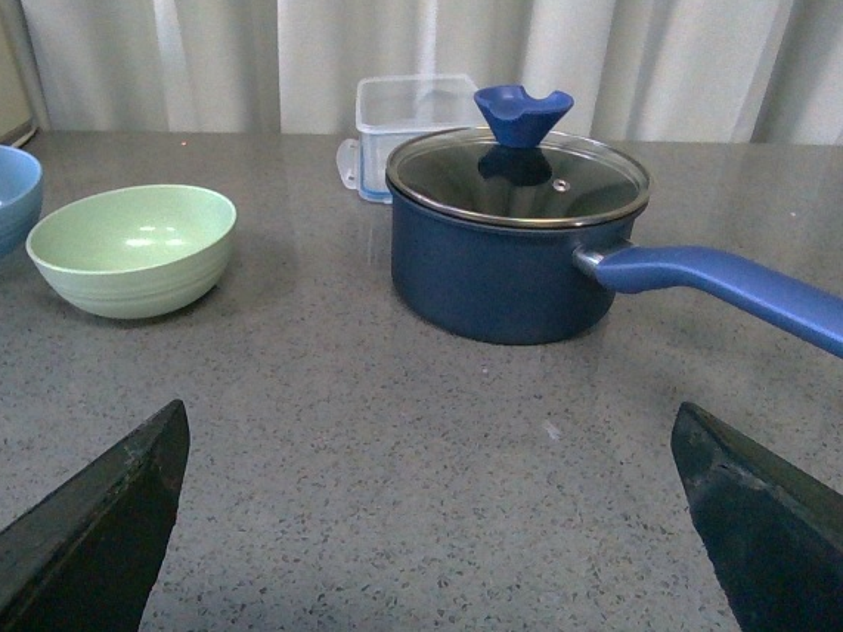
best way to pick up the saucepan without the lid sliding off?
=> Grip the long handle and keep it level.
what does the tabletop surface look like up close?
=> It's grey with fine dark and light speckles all over.
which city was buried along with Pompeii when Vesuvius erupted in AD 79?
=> Herculaneum was also buried in that eruption.
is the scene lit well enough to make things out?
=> Yes, the light is soft and even enough to see everything on the table clearly.
Looking at the image, how far left or right of the fingertips is the green bowl at (135,247), in centimetres?
=> 19.1 cm left
After a 70 cm push forward along its pointing axis, is the end effector still shy of the green bowl at (135,247)?
=> Nope
